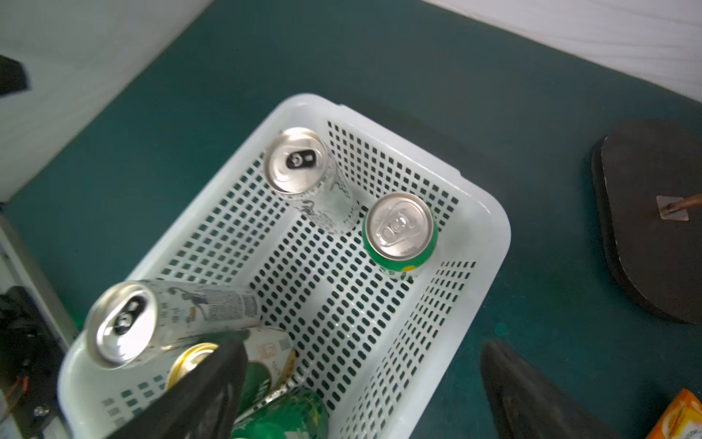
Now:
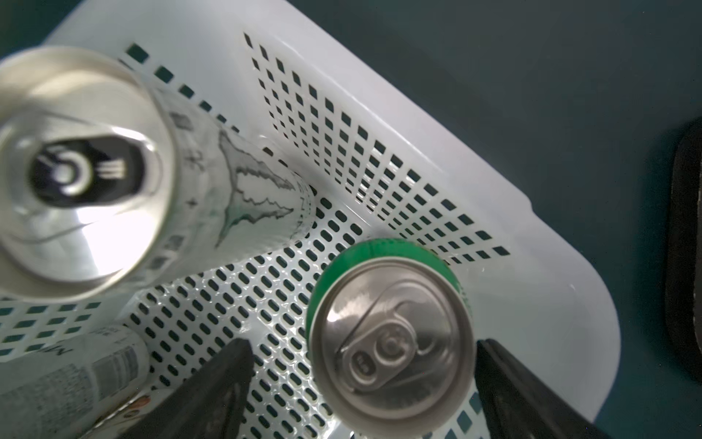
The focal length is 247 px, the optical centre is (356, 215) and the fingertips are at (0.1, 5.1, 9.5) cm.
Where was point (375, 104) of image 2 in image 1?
[387, 141]
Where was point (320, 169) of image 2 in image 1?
[361, 188]
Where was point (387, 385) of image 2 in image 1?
[398, 242]
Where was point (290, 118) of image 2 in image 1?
[345, 159]
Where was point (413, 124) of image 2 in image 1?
[403, 149]
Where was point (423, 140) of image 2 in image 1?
[408, 155]
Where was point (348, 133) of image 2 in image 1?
[376, 157]
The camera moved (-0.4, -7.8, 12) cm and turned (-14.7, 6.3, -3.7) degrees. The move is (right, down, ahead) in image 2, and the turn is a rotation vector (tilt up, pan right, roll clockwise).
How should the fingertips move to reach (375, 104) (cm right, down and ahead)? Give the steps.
In image 1: (387, 141)
Lens distortion: small, but non-square pixels can throw off triangulation
Depth ≈ 10.7 cm
Right of the camera ≈ 0.8 cm
Down from the camera ≈ -4.5 cm
From the fingertips = (right, down, depth) - fingertips = (0.8, -4.5, 10.7) - (0.1, 5.1, 9.5) = (0.7, -9.6, 1.2) cm
If I closed now, would that point be between the fingertips? no
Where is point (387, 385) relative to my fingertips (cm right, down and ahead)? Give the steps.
In image 1: (398, 242)
Lens distortion: small
With the camera's turn undone = (398, 242) rotated by (14.7, -6.3, 3.7) degrees = (371, 180)
Shift in y = 180 - 385 = -205 px
Pixels from centre = 180 - 215 = -35 px
Depth = (focal length * move down - pixels from centre * move ahead) / shift = (247 * (-7.8) - (-35) * 12) / (-205) = (-1926.6 - (-420)) / (-205) = -1506.6 / (-205) = 7.3 cm
Right of the camera ≈ 0.9 cm
Down from the camera ≈ 4.8 cm
From the fingertips = (right, down, depth) - fingertips = (0.9, 4.8, 7.3) - (0.1, 5.1, 9.5) = (0.8, -0.3, -2.2) cm
If I closed now, would that point be between the fingertips? maybe
